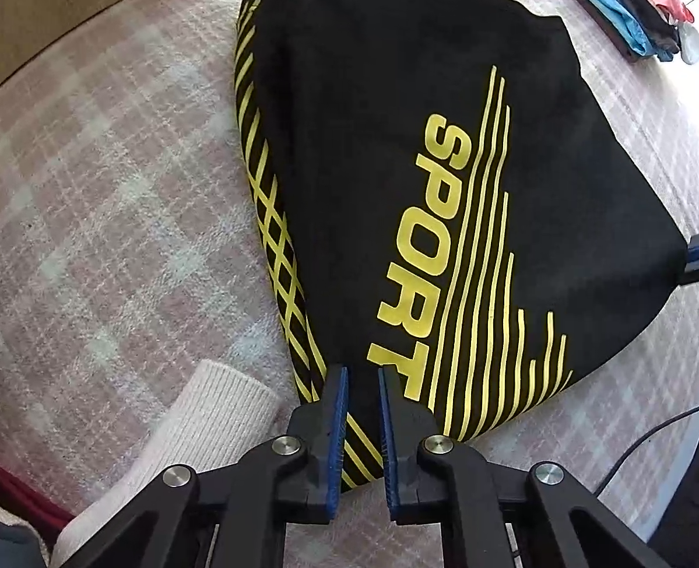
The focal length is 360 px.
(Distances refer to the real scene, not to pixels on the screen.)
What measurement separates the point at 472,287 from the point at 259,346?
0.300 ft

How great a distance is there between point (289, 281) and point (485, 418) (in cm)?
10.0

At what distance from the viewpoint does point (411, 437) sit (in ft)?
0.269

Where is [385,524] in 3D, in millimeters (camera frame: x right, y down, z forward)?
(15, 108, 134)

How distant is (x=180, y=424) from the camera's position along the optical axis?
109 millimetres

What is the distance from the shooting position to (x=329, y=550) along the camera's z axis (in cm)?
12.5

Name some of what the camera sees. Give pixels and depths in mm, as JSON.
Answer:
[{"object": "pink plaid bedspread", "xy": [95, 189], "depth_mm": 119}, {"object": "black SPORT shirt", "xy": [427, 130], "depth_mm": 147}, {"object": "white knit sweater", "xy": [206, 422], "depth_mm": 110}]

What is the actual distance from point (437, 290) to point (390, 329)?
0.026m

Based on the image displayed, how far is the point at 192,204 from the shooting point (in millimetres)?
132

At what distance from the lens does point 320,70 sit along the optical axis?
0.434ft

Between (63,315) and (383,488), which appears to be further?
(383,488)

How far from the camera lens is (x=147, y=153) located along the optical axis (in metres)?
0.128

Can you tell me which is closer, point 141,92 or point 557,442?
point 141,92

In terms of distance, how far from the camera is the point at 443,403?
0.440ft

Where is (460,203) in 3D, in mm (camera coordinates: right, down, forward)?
(49, -36, 150)

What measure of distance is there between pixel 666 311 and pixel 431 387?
0.891 ft

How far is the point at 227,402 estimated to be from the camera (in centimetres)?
11.5

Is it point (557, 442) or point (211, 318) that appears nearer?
point (211, 318)
